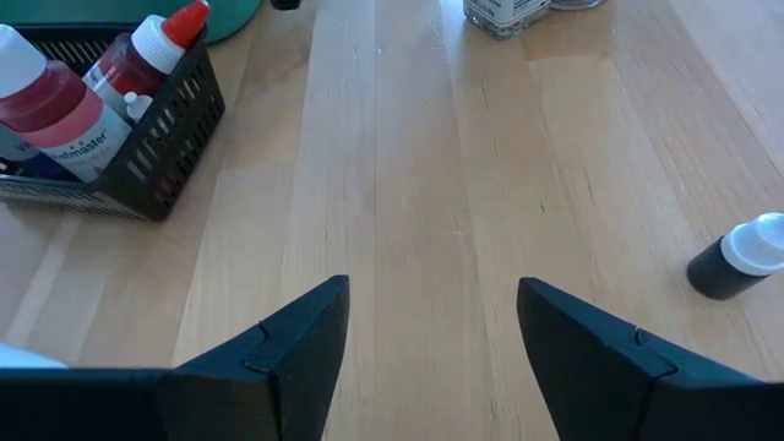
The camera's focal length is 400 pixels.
Q1. Swiping the bottle at (741, 257) toward the gripper: left or right, from the camera's view? Return JSON.
A1. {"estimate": "left"}

Q2. If the black bin at (135, 190) gets towed away from the middle of the image, which side goes last, left or right? Return JSON.
A2. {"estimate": "right"}

